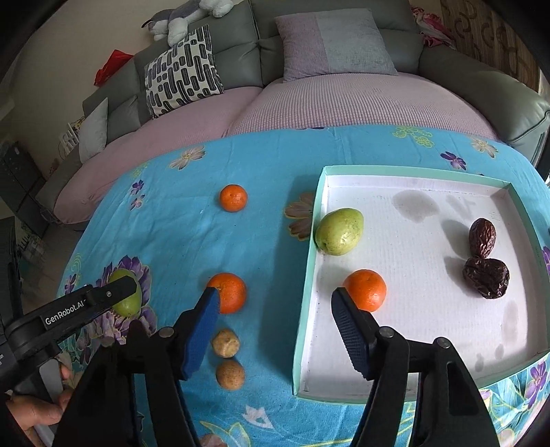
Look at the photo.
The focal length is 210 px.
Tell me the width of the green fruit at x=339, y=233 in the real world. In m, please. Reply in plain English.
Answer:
Measured across, the green fruit at x=339, y=233 comes to 0.037 m.
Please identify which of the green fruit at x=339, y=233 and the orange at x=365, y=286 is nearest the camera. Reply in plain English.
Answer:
Between the green fruit at x=339, y=233 and the orange at x=365, y=286, the one that comes first in depth is the orange.
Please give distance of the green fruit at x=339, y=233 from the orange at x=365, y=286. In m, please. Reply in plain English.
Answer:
The actual distance between the green fruit at x=339, y=233 and the orange at x=365, y=286 is close to 0.049 m.
